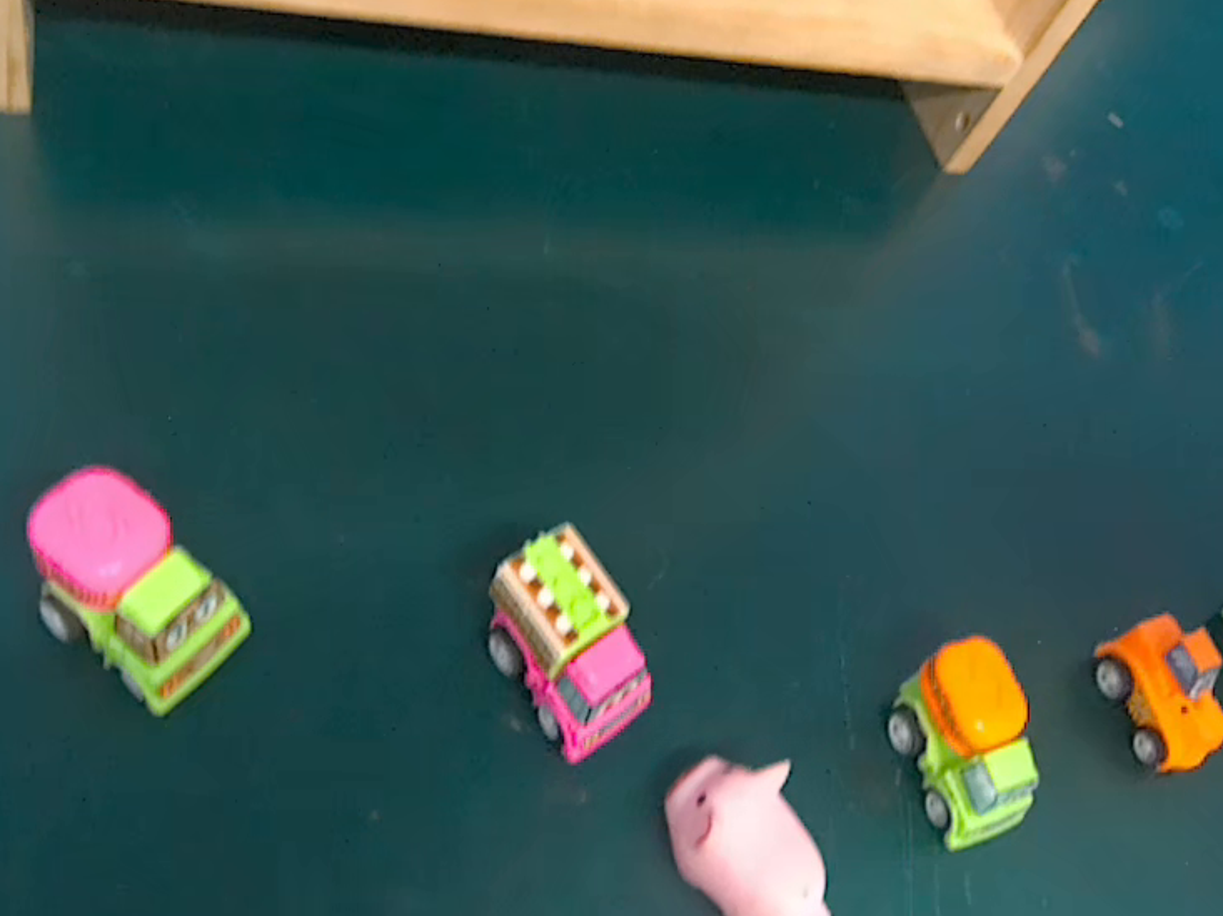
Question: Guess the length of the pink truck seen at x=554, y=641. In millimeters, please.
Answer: 53 millimeters

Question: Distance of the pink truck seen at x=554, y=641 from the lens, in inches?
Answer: 11.4 inches

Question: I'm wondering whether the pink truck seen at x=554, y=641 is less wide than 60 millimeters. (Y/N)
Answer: Y

